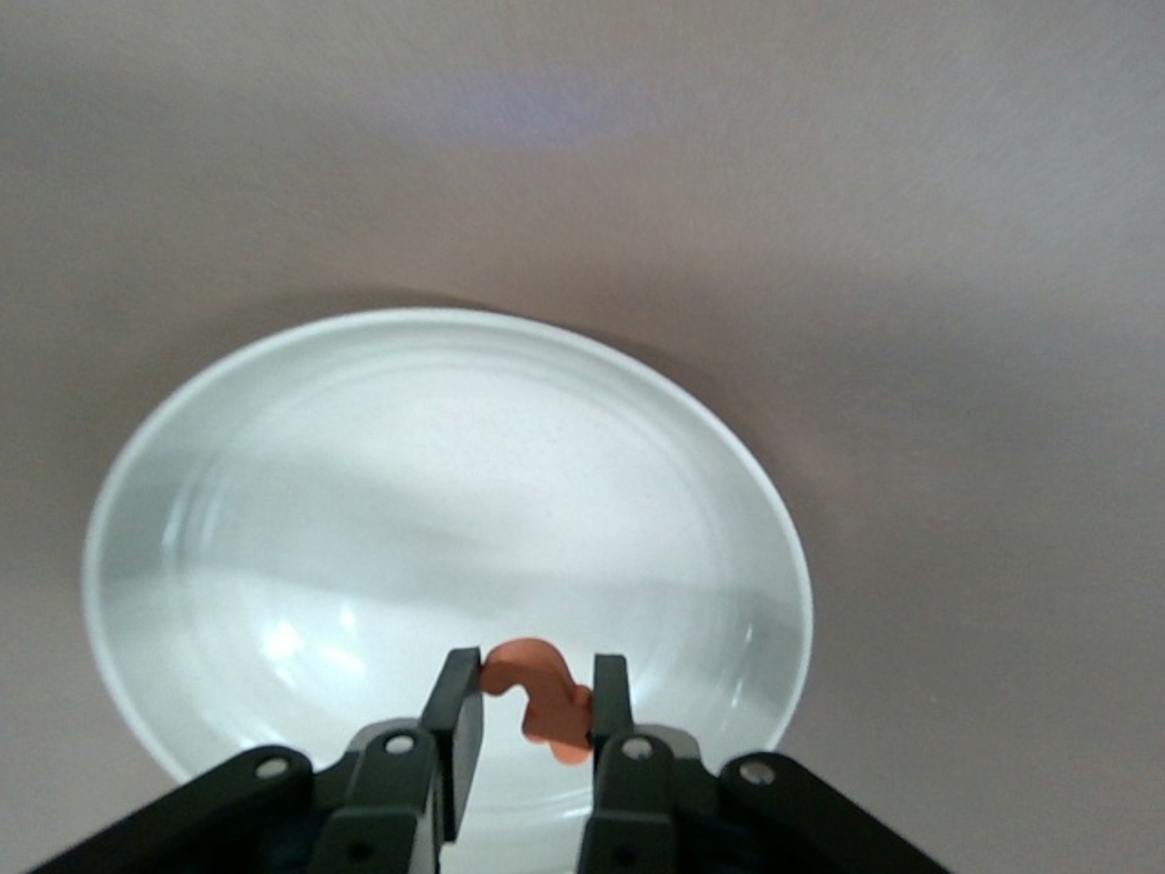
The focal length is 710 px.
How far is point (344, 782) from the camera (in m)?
0.115
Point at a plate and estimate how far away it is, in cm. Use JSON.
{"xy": [383, 490], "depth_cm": 19.9}
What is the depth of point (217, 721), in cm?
22.1
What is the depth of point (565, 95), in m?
0.164
